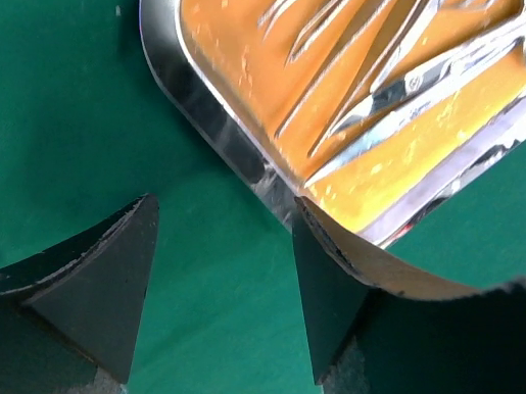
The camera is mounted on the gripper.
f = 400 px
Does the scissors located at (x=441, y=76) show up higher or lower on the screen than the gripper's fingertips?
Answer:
higher
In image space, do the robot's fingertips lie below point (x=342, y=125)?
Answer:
yes
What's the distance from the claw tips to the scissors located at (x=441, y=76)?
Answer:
~11.9 centimetres
